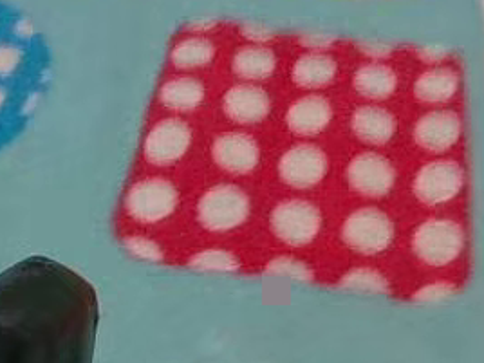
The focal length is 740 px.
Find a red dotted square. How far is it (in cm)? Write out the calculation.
Location: (304, 154)
Opposite edges: (142, 133), (467, 180)
Size in pixels = √((467 − 142)² + (180 − 133)²) = 328 px
True size ≈ 13.4 cm
Depth = focal length × true size / size in pixels = 740 × 13.4 / 328 = 30.2 cm
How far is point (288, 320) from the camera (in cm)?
25.3
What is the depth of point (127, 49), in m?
0.33
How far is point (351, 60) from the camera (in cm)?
33.7
